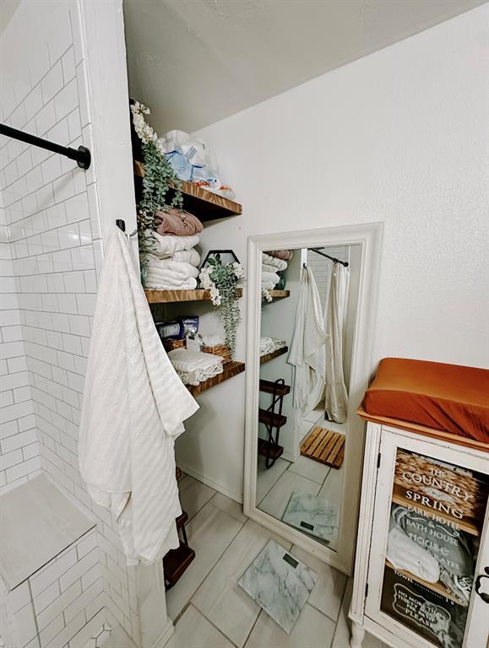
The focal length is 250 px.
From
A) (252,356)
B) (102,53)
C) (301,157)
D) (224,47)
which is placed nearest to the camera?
(102,53)

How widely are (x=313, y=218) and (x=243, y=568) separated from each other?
1.70 metres

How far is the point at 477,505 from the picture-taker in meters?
0.71

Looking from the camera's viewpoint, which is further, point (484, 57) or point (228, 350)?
point (228, 350)

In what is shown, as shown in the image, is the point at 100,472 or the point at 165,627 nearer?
the point at 100,472

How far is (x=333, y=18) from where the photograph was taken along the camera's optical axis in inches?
30.9

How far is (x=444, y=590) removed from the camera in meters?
0.78

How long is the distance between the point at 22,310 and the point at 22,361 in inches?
10.0

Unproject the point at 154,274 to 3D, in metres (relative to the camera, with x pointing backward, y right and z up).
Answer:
(-1.02, -0.37, 0.20)

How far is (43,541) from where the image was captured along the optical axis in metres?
0.90

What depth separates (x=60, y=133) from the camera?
75cm

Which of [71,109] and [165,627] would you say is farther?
[165,627]

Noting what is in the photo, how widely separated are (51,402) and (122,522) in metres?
0.65

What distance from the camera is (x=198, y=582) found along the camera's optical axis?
1166 millimetres

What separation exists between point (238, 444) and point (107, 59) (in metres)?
1.71

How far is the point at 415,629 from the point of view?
843mm

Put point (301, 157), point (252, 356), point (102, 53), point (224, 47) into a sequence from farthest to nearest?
point (252, 356) > point (301, 157) > point (224, 47) > point (102, 53)

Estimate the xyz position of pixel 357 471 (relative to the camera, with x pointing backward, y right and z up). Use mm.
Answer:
(-1113, 508, -662)

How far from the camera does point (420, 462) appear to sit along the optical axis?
2.55ft

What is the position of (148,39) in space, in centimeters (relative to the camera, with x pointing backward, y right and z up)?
(-85, -33, 98)

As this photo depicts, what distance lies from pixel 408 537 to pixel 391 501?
0.53ft

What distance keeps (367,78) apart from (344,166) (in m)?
0.29

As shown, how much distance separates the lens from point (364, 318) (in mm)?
1016
